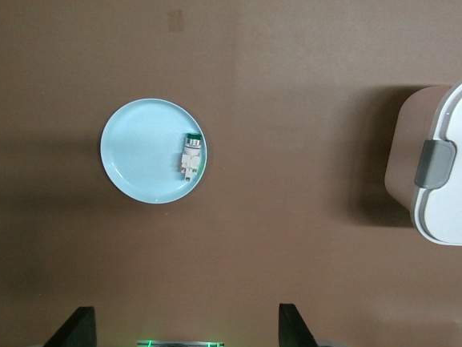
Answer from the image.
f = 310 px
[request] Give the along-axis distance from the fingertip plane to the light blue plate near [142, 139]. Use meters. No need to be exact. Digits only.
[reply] 0.39
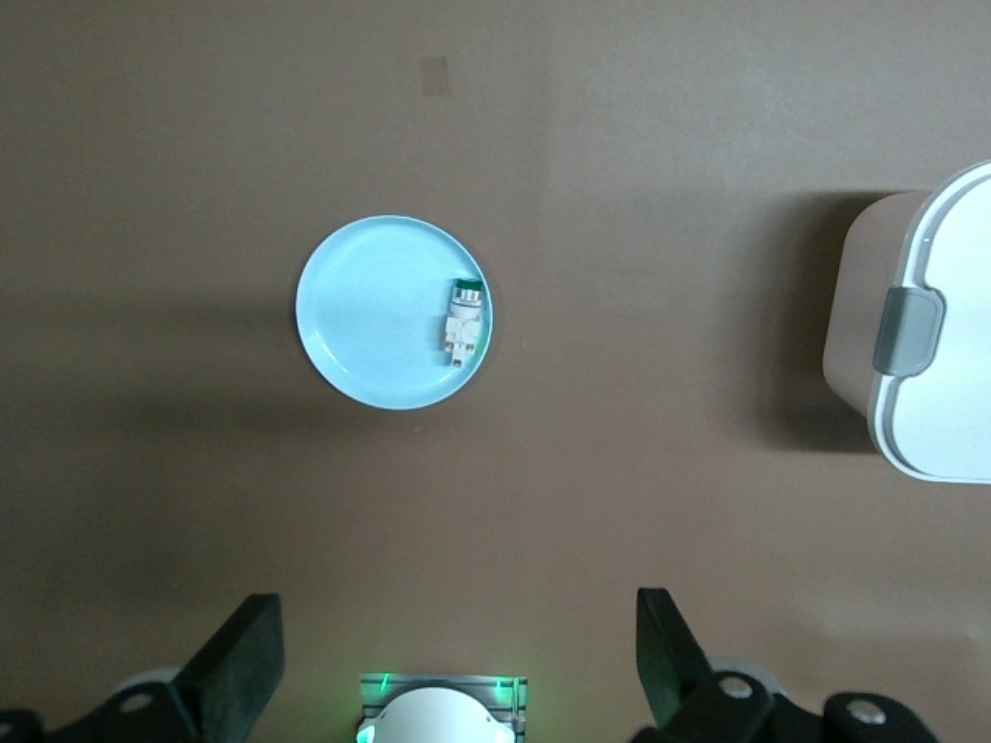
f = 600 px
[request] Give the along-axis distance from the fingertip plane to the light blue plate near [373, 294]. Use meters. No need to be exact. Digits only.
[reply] 0.42
